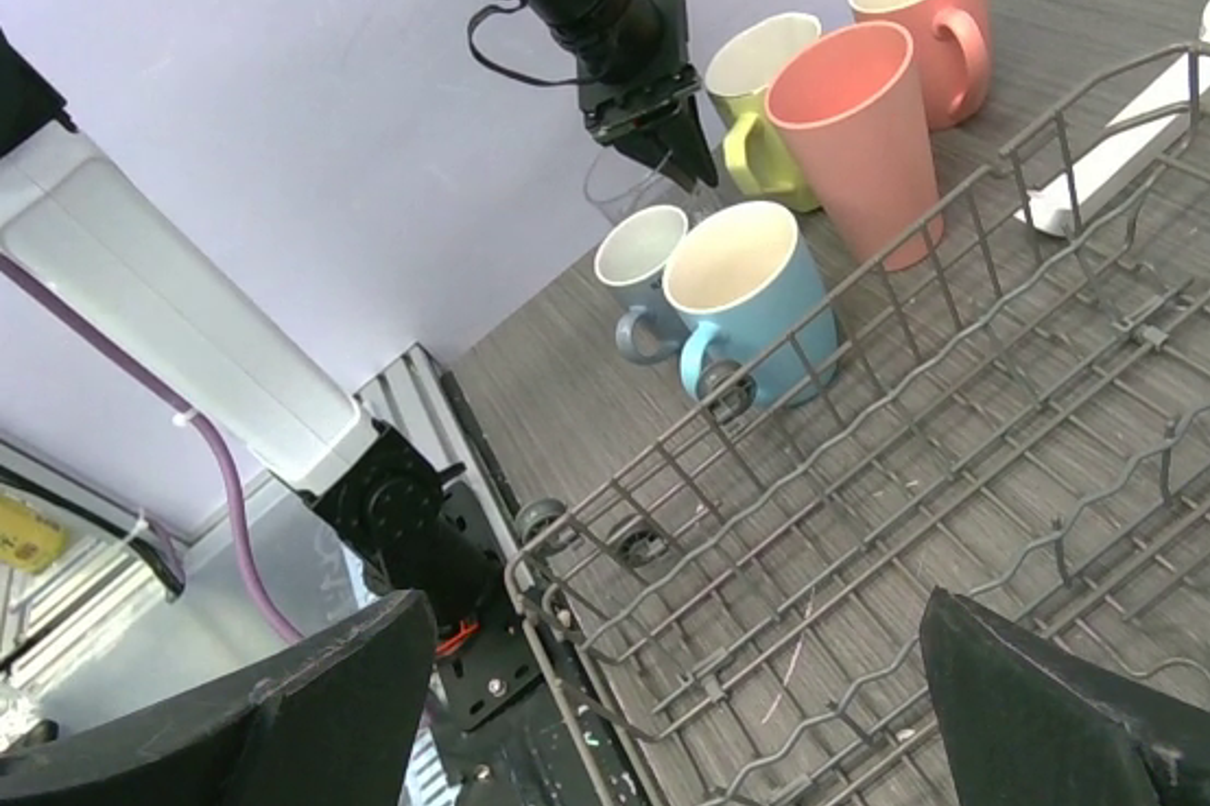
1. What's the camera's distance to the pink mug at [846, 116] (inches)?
17.8
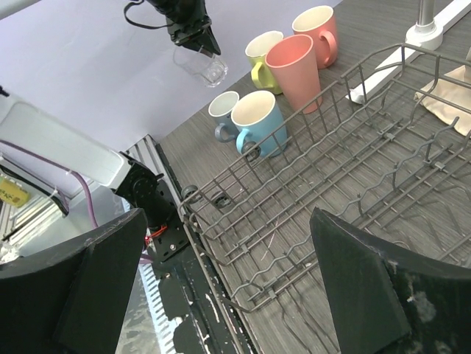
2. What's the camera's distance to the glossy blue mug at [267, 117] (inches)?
18.4
